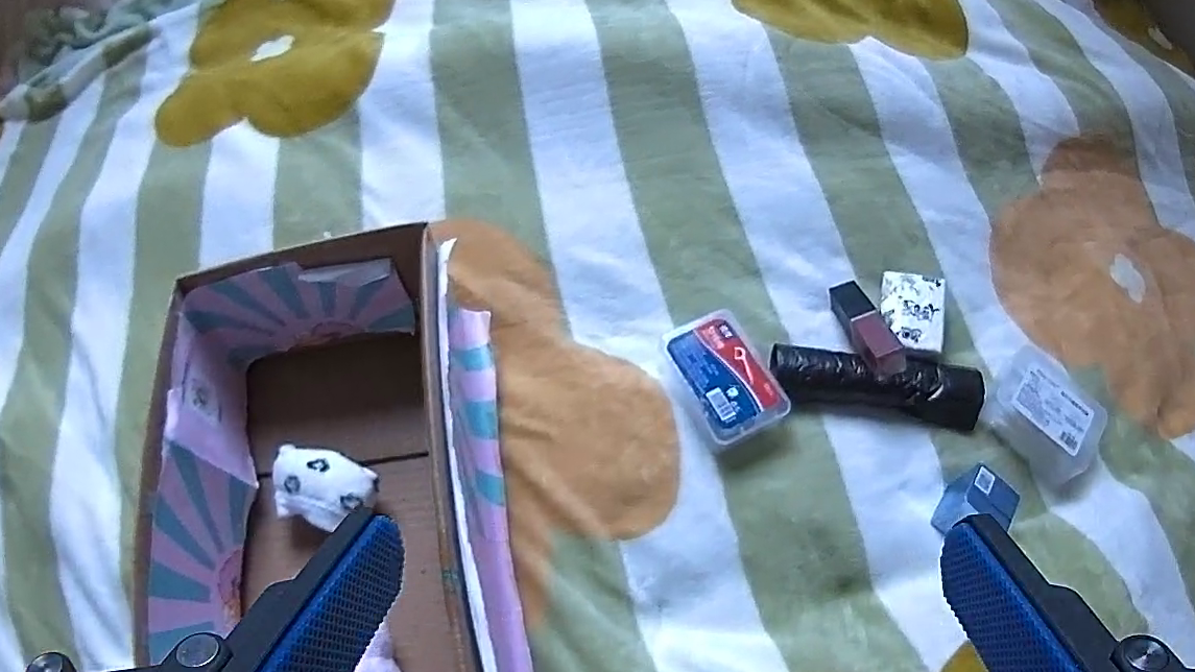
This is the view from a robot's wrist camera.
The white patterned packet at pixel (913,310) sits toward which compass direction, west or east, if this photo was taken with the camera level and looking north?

east

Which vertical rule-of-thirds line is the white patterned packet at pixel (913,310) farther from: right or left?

left

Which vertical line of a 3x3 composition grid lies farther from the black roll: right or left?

left

